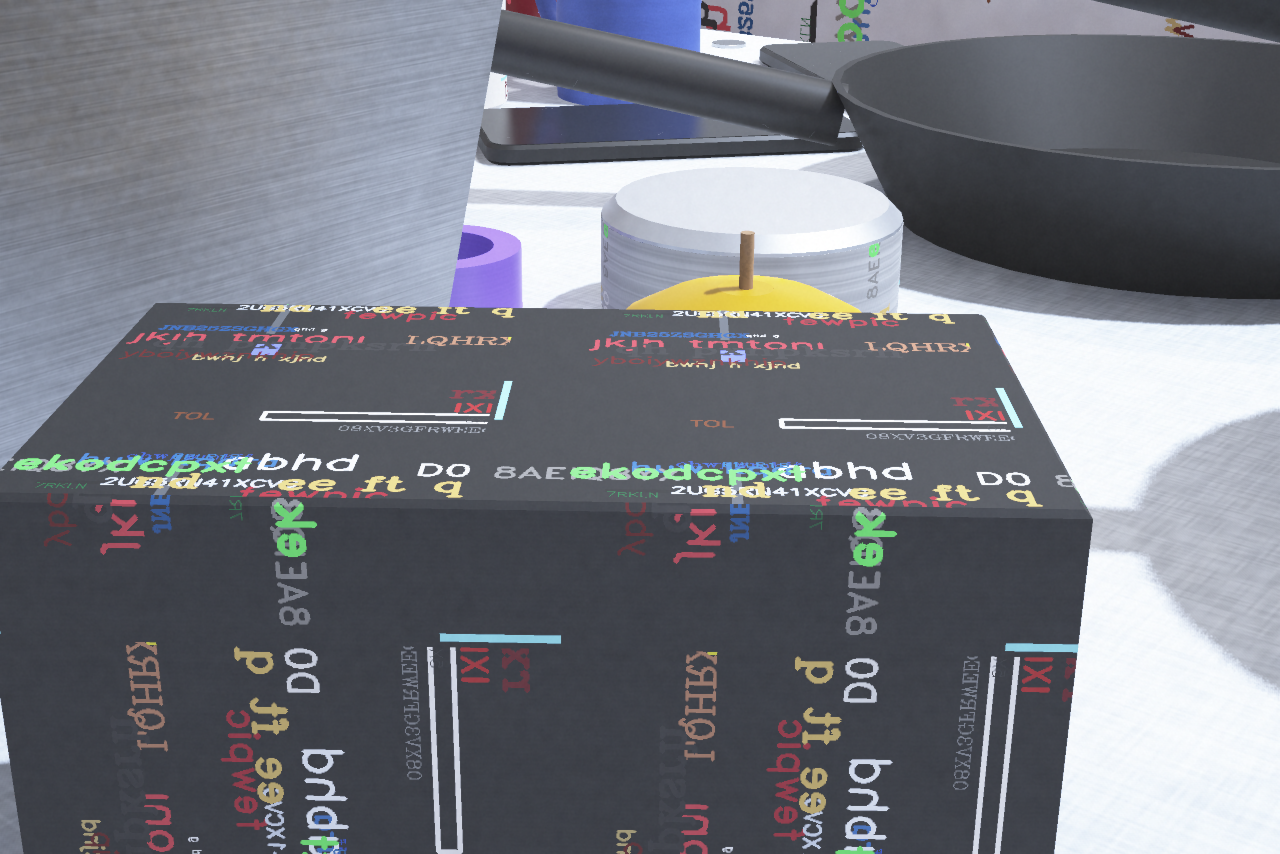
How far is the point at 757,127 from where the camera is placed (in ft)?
1.972

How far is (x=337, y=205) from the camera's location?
34.1cm

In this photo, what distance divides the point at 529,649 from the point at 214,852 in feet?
0.158

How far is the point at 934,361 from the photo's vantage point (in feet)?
0.770

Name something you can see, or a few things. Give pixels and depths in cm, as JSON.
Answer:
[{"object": "phone", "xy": [630, 136], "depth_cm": 68.3}]

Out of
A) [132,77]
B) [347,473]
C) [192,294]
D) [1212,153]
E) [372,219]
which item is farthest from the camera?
[1212,153]

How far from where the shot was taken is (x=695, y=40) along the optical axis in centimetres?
78.6

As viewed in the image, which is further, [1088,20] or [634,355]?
[1088,20]

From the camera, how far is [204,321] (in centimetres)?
24.8

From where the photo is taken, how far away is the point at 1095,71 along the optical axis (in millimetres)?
694

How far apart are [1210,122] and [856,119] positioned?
0.192 meters

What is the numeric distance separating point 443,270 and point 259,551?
193 mm

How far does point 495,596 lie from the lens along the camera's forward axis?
0.194 m

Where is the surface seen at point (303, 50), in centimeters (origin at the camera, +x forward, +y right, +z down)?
(31.4, -6.2, -6.9)

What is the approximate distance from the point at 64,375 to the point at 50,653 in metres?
0.117

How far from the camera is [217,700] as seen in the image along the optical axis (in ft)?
0.656

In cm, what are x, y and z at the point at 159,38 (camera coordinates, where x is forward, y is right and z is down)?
(28.6, -8.0, -6.5)

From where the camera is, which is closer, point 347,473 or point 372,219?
point 347,473
